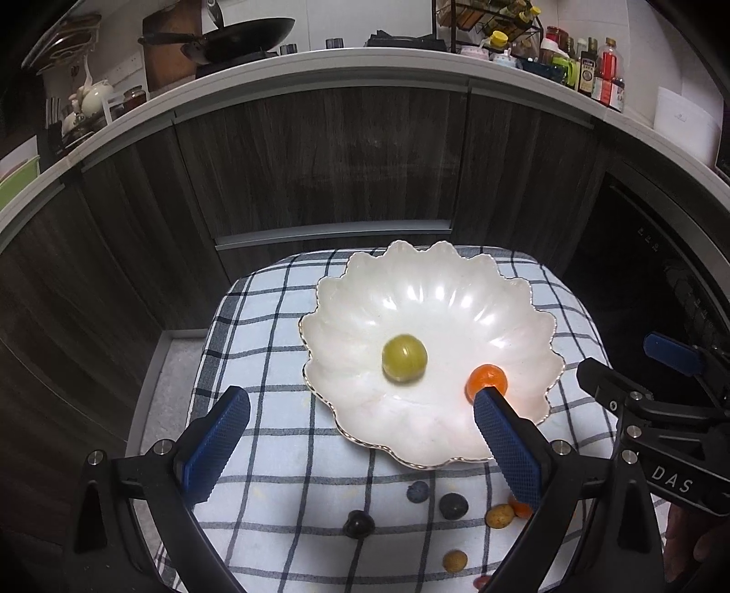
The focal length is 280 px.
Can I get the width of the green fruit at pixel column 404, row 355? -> Approx. 4.7 centimeters
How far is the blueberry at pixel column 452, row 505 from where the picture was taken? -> Approx. 19.6 centimeters
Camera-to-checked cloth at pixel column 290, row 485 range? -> Approx. 23.2 centimeters
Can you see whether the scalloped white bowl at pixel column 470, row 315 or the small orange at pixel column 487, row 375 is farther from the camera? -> The scalloped white bowl
